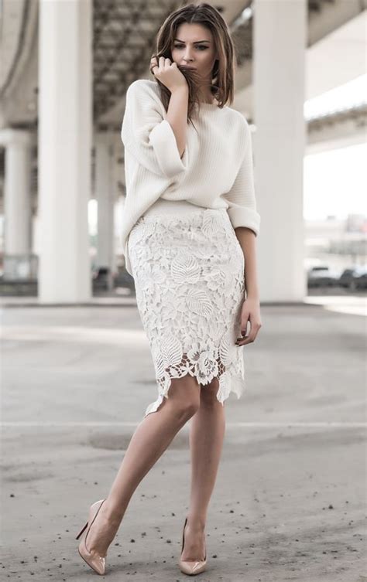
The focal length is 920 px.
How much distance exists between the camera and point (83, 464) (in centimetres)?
496

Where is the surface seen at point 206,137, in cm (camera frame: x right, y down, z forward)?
(8, -52, 314)

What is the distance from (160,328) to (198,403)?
0.28 metres

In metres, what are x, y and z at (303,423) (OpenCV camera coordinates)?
(0.81, 0.90, 6.28)

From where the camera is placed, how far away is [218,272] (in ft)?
10.0

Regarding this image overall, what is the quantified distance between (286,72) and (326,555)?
2320 centimetres

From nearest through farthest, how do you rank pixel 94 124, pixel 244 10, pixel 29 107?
pixel 244 10
pixel 29 107
pixel 94 124

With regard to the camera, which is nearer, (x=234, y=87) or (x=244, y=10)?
(x=234, y=87)

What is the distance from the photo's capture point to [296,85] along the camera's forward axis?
25.5 metres

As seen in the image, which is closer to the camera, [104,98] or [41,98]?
[41,98]

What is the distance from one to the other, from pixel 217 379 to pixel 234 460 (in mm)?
2055

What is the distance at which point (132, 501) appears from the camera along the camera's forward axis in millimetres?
4207

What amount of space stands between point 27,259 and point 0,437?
35.0 meters

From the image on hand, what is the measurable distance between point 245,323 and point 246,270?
0.20 metres

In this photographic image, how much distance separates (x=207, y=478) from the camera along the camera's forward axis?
10.6 ft

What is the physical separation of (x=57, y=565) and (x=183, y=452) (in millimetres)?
2084

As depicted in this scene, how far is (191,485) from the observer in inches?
127

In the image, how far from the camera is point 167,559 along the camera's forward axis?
332 cm

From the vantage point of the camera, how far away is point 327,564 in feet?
10.7

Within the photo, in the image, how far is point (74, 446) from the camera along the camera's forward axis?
17.9 ft

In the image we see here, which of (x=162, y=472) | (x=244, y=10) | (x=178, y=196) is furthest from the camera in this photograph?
(x=244, y=10)

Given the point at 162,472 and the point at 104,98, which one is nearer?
the point at 162,472

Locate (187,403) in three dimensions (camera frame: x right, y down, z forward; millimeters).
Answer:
(14, 368, 3021)
